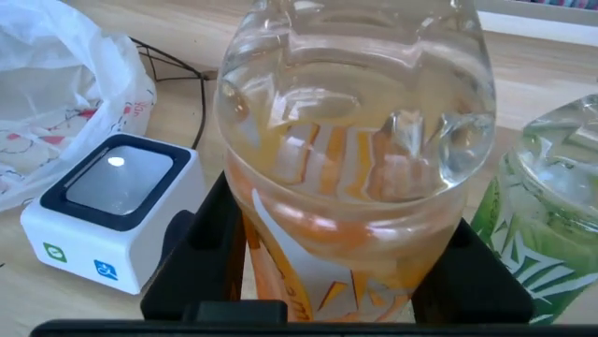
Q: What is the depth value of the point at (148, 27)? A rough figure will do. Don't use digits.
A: Sixty centimetres.
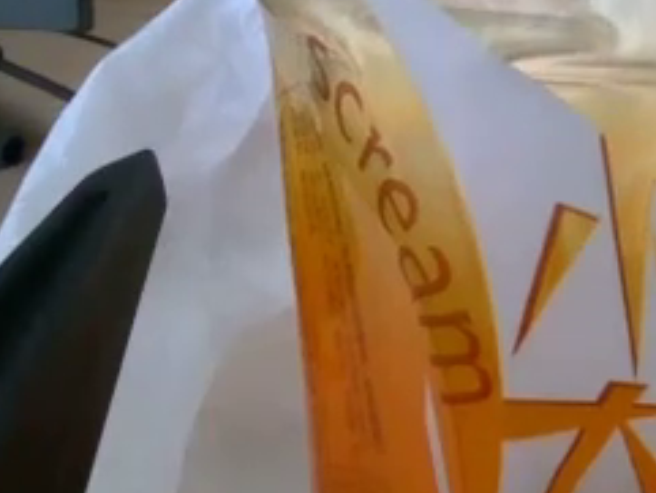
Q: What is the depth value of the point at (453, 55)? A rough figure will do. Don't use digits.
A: Seven centimetres.
